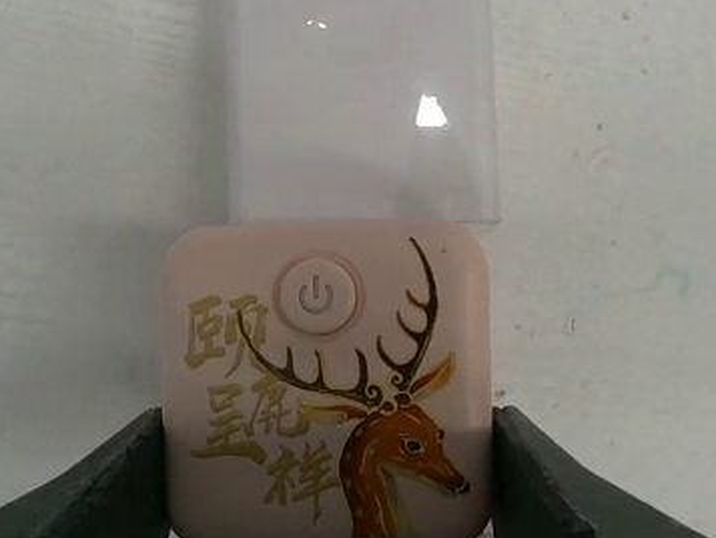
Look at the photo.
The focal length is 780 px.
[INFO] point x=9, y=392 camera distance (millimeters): 185
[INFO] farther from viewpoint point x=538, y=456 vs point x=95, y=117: point x=95, y=117
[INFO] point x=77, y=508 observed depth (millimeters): 97
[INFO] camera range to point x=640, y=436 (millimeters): 242
